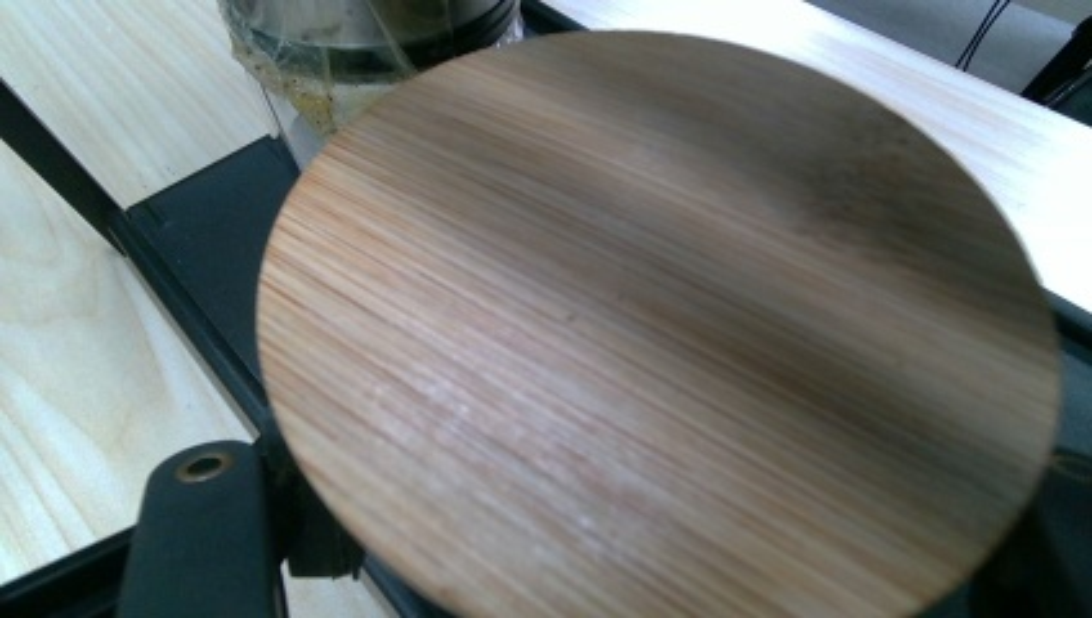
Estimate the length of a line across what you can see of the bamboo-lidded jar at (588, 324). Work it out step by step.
Actual span ≈ 9.3 cm
Opposite edges: (258, 324), (1052, 324)
Span in pixels = 1052 − 258 = 794 px
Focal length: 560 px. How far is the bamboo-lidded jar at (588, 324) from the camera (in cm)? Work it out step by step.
Depth = focal length × actual span / span in pixels = 560 × 9.3 / 794 = 6.6 cm
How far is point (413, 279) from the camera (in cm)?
6.9
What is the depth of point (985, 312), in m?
0.065
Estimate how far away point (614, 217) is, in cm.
7.3
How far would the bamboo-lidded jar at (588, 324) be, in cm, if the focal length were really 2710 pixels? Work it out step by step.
Depth = focal length × actual span / span in pixels = 2710 × 9.3 / 794 = 31.7 cm
